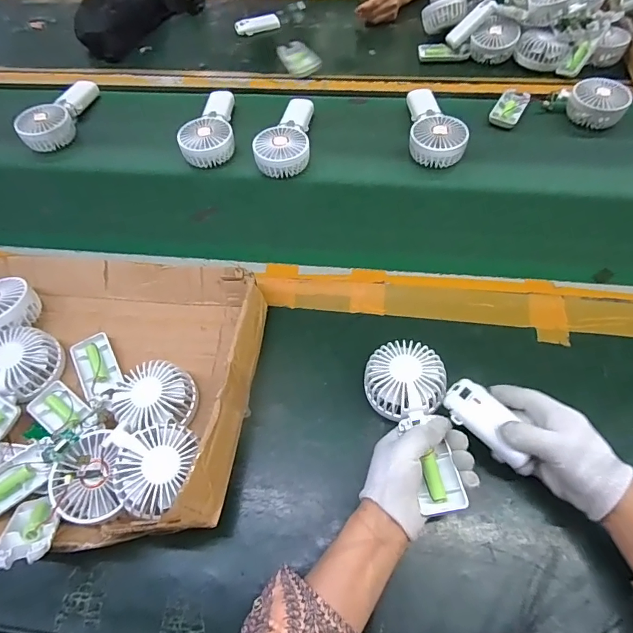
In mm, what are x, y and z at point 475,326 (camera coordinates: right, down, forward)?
(198, 13, 536)

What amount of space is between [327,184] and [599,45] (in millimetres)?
539

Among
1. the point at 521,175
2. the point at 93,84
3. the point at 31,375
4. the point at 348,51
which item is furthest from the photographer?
the point at 348,51

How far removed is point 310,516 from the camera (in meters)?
0.44

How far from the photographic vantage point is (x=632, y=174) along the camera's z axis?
67.5 cm

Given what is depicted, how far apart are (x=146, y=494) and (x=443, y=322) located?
381 mm

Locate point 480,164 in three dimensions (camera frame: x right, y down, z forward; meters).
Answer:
(0.267, -0.248, 0.704)

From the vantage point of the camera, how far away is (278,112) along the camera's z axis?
76.0cm

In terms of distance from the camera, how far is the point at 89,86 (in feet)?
2.65

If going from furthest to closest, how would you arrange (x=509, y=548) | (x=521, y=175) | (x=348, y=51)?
(x=348, y=51) → (x=521, y=175) → (x=509, y=548)

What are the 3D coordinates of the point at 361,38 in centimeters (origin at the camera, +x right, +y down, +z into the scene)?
(9.7, -60.5, 93.9)

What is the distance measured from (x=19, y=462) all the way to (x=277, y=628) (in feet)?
1.03

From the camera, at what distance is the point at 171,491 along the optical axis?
392 mm

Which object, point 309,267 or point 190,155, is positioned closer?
point 309,267

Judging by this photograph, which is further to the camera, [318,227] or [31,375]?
[318,227]

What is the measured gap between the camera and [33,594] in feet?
1.38

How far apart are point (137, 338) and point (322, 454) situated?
0.903ft

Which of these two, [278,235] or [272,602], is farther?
[278,235]

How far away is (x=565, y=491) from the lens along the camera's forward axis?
1.323ft

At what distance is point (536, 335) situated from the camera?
52.8cm

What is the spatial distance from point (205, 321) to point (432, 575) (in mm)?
378

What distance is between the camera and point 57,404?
0.50m

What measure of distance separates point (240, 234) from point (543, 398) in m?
0.45
